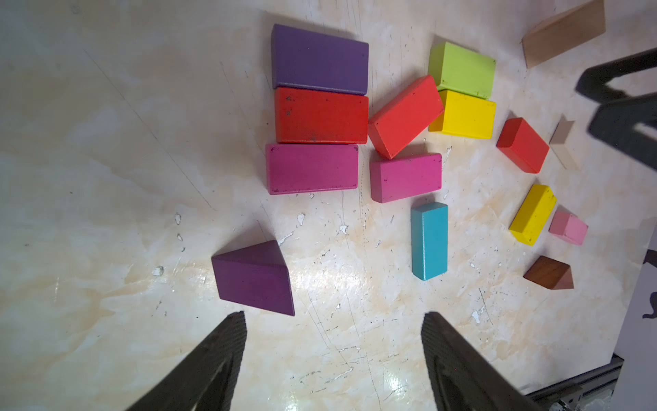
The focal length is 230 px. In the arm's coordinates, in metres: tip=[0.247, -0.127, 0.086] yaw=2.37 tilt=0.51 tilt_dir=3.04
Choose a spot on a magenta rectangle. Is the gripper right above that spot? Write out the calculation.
Magenta rectangle: pixel (312, 169)
Going straight down, the gripper lands at: (287, 255)
Offset right in the image ≈ 0.015 m
Offset up in the image ≈ 0.058 m
Image right, in the arm's axes = (cos(yaw), sin(yaw)) = (cos(2.37), sin(2.37)) = (-0.717, 0.697)
Image up, in the arm's axes = (-sin(yaw), cos(yaw)) = (-0.697, -0.717)
Move = offset right × image right + offset up × image up = 0.015 × (-0.717, 0.697) + 0.058 × (-0.697, -0.717) = (-0.051, -0.031) m
New position = tip + move = (0.247, -0.127) + (-0.051, -0.031) = (0.196, -0.158) m
Distance to move = √((-0.051)² + (-0.031)²) = 0.060 m
Lined up (within 0.02 m)? 0.060 ≥ 0.02, so no
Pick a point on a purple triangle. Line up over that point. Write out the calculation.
Purple triangle: pixel (253, 277)
Going straight down, the gripper lands at: (287, 255)
Offset right in the image ≈ -0.026 m
Offset up in the image ≈ 0.001 m
Image right, in the arm's axes = (cos(yaw), sin(yaw)) = (cos(2.37), sin(2.37)) = (-0.717, 0.697)
Image up, in the arm's axes = (-sin(yaw), cos(yaw)) = (-0.697, -0.717)
Move = offset right × image right + offset up × image up = -0.026 × (-0.717, 0.697) + 0.001 × (-0.697, -0.717) = (0.018, -0.019) m
New position = tip + move = (0.247, -0.127) + (0.018, -0.019) = (0.265, -0.146) m
Distance to move = √(0.018² + (-0.019)²) = 0.026 m
Lined up before moving (within 0.02 m)? 0.026 ≥ 0.02, so no
